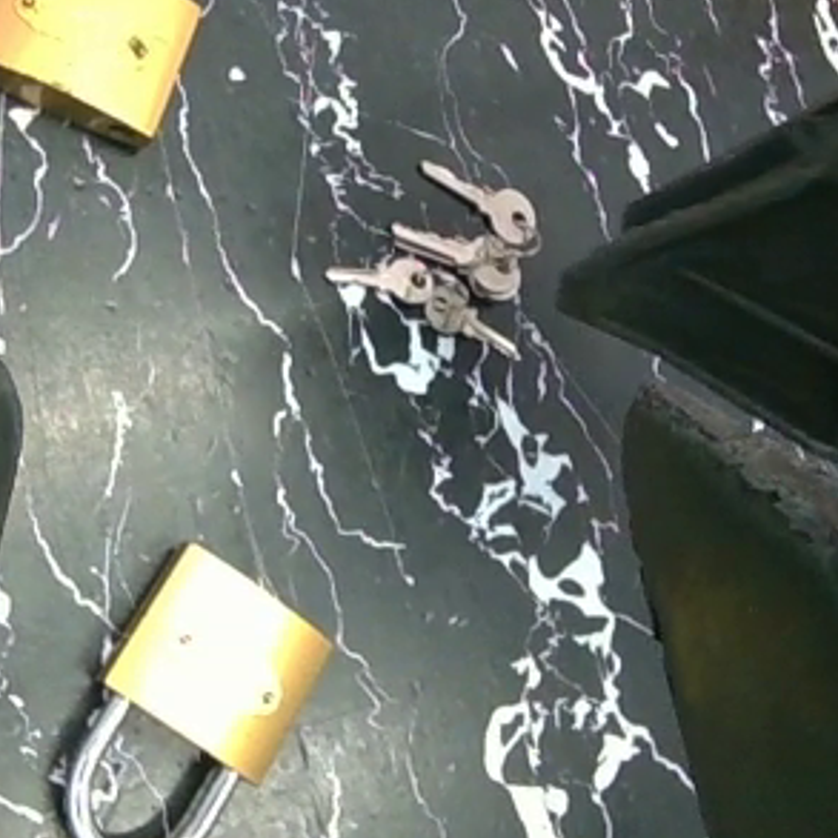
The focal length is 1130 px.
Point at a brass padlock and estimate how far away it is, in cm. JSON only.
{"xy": [221, 662], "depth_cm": 27.1}
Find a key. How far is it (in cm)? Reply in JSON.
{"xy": [507, 210], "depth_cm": 36.3}
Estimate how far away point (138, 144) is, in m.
0.31
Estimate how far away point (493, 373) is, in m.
0.35
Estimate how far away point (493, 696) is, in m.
0.32
